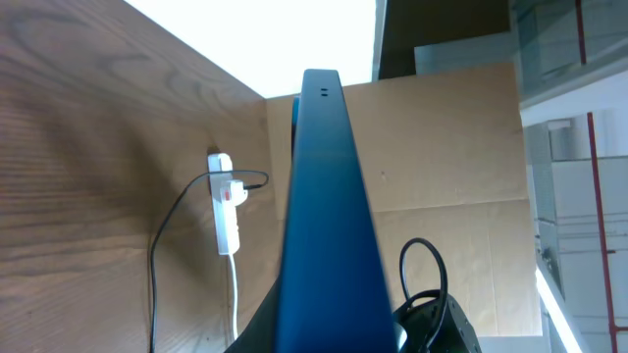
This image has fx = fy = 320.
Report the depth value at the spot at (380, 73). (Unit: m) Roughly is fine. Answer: 1.02 meters
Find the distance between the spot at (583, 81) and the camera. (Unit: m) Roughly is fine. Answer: 1.77 meters
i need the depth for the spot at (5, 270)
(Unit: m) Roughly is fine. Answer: 0.27 meters
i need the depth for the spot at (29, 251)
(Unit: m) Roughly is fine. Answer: 0.29 meters
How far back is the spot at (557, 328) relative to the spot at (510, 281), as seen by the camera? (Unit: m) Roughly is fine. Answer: 1.77 meters
